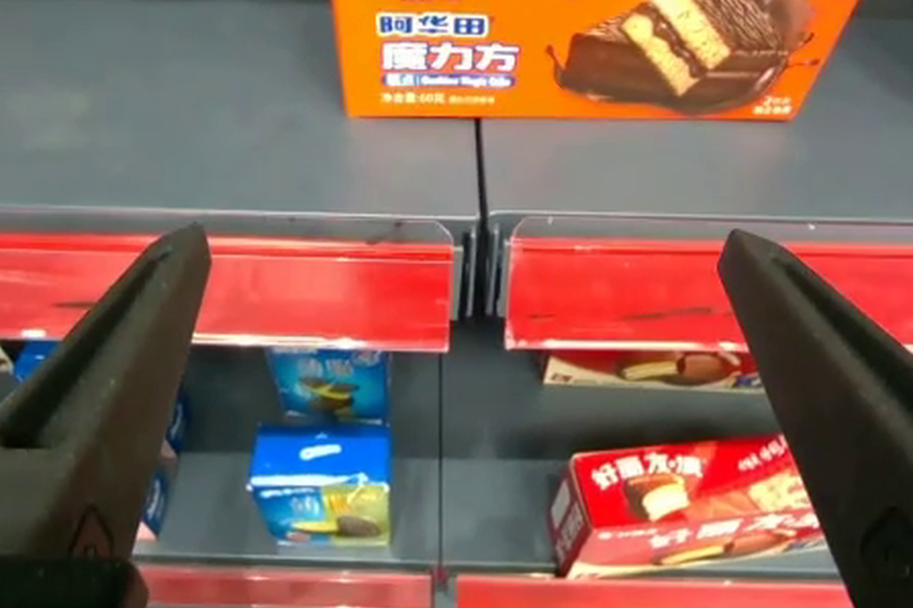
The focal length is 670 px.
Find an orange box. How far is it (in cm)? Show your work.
Position in the image: (609, 5)
Opposite edges: (333, 12), (850, 12)
Size in pixels = 850 - 333 = 517 px
Real size: about 17.7 cm
Depth = focal length * real size / size in pixels = 670 * 17.7 / 517 = 22.9 cm
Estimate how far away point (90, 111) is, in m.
0.269
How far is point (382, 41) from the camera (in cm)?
24.1
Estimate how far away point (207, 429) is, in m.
0.625
